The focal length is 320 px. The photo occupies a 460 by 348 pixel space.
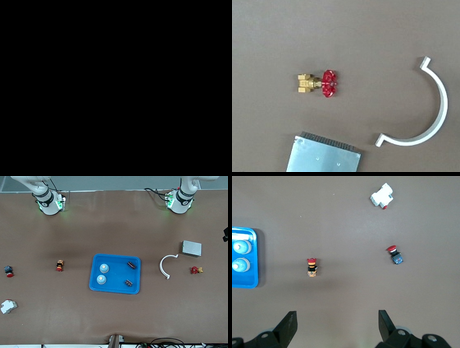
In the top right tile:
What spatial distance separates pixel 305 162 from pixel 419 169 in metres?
0.230

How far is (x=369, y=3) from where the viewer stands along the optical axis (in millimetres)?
609

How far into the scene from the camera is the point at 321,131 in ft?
2.137

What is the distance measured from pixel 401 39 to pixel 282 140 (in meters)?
0.313

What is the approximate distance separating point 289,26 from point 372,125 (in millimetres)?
255

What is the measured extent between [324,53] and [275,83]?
0.116 m

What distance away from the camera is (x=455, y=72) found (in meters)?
0.618

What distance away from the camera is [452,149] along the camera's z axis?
0.641 m

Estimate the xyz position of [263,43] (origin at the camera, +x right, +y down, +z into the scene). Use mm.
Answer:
(-163, -85, 632)

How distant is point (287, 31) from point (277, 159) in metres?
0.262

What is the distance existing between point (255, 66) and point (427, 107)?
1.158ft

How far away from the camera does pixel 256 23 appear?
2.059 feet

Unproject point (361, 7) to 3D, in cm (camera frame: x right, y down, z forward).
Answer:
(3.0, -15.2, 61.1)

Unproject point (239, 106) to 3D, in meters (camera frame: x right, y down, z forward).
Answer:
(-0.214, 0.041, 0.654)

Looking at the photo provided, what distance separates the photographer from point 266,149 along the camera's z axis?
0.663m

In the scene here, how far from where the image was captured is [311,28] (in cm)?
62.3

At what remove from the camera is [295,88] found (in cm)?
64.2

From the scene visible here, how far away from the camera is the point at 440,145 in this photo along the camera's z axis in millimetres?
641
